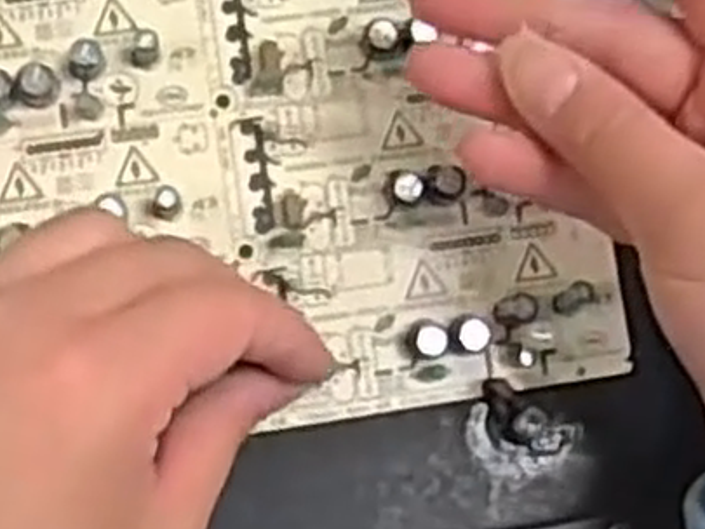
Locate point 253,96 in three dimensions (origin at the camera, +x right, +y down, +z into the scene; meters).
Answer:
(-0.027, -0.046, 0.356)

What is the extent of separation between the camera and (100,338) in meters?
0.27

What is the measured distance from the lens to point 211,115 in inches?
13.96

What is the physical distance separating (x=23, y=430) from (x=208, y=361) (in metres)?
0.04

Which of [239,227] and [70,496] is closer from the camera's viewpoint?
[70,496]

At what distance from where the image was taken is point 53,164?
0.35 meters

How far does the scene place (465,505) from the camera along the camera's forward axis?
1.147 ft

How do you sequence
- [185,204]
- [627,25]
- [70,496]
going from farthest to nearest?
1. [185,204]
2. [627,25]
3. [70,496]

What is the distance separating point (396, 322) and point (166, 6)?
108mm

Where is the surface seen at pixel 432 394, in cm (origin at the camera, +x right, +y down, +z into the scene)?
(2.2, 3.6, 35.3)

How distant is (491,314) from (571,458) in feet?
0.15

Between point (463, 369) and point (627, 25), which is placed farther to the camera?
point (463, 369)

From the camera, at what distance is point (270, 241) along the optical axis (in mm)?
351

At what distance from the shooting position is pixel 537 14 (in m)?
0.30

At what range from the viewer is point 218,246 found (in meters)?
0.35

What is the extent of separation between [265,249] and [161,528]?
0.293 feet

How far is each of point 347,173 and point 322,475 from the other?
8.4cm

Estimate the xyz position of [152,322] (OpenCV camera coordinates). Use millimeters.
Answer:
(-43, 12, 274)

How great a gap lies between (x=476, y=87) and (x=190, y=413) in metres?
0.10

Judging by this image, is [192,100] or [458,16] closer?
[458,16]

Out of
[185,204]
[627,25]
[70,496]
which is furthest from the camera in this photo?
[185,204]

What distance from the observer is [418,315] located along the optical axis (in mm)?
354

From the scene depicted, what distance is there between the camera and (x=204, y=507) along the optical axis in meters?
0.31
